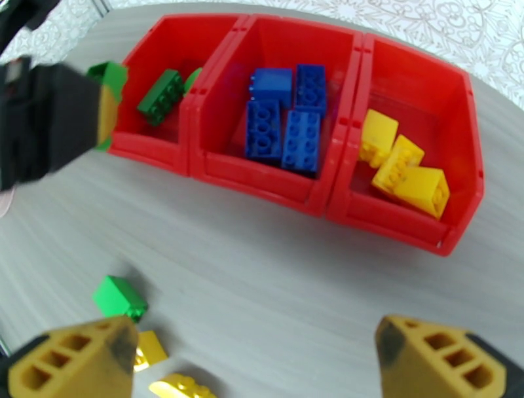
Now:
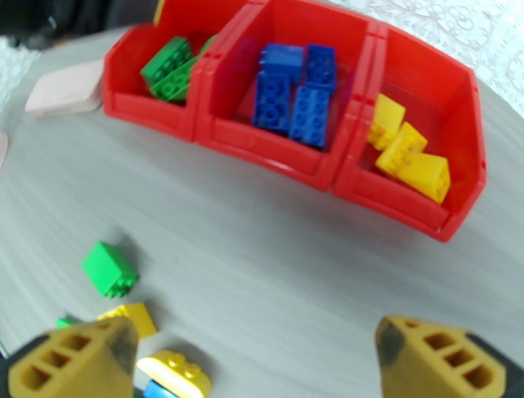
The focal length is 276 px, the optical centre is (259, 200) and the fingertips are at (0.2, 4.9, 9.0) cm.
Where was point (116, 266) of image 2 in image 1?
[124, 297]
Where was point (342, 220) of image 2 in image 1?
[340, 242]
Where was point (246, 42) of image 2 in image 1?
[233, 70]
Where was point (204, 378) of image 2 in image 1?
out of view
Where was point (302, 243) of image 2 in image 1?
[301, 268]
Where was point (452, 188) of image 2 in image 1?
[451, 198]
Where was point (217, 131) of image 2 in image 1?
[210, 165]
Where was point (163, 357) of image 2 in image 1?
[173, 381]
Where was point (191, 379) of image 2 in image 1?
out of view
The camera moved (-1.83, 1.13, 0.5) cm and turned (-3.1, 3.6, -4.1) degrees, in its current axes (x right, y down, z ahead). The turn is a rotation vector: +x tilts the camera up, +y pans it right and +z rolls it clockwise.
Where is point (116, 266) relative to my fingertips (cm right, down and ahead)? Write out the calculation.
In image 1: (124, 297)
Lens distortion: too large to triangulate
Estimated depth: about 20.0 cm
Right of the camera: about -12.0 cm
Down from the camera: about 5.5 cm
Offset = (right, down, depth) - fingertips = (-12.0, 5.5, 20.0) - (0.2, 4.9, 9.0) = (-12.2, 0.6, 11.0) cm
Between the fingers? no
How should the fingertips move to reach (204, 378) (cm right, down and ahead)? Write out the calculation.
In image 1: out of view, so can't triangulate
Estimated depth: about 18.9 cm
Right of the camera: about -4.6 cm
Down from the camera: about 14.9 cm
Offset = (right, down, depth) - fingertips = (-4.6, 14.9, 18.9) - (0.2, 4.9, 9.0) = (-4.8, 10.0, 9.9) cm
Between the fingers? no
